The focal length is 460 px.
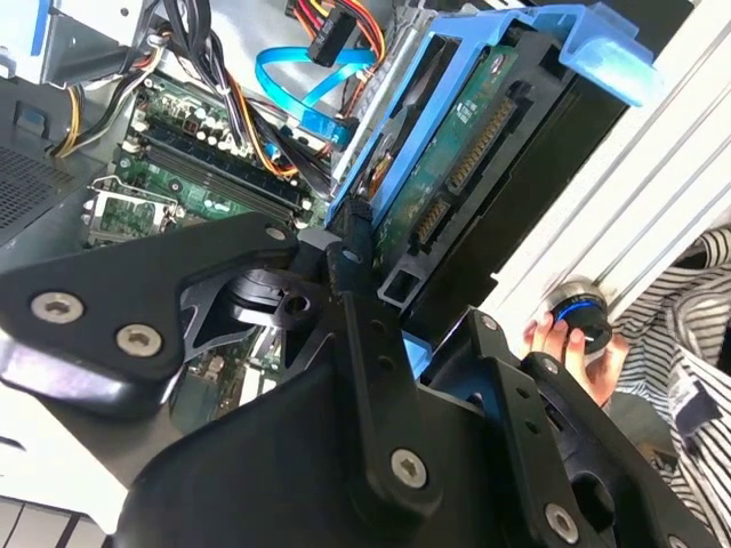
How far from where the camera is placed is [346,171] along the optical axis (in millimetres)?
260

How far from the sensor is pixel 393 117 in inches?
7.52

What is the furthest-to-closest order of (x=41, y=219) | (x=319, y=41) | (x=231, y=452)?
(x=41, y=219) > (x=319, y=41) > (x=231, y=452)

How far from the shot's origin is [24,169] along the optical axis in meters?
0.330

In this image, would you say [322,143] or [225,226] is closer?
[225,226]

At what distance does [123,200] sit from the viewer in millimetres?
394

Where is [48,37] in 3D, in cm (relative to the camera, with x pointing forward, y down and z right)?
(20.5, -10.8, -14.4)

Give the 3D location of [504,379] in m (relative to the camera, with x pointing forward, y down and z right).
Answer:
(0.094, 0.022, 0.029)

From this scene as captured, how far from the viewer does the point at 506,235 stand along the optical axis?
12.0 centimetres

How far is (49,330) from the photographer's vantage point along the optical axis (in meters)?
0.062

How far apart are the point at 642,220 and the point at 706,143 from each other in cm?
8.6

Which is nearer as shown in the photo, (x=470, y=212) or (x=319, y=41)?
(x=470, y=212)

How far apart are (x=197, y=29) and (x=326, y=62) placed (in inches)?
3.89

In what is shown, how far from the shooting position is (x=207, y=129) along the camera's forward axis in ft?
1.183

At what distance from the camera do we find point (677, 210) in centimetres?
45.2

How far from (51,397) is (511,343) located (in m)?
0.522

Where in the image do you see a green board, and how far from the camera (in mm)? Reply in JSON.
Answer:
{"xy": [457, 154], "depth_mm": 116}
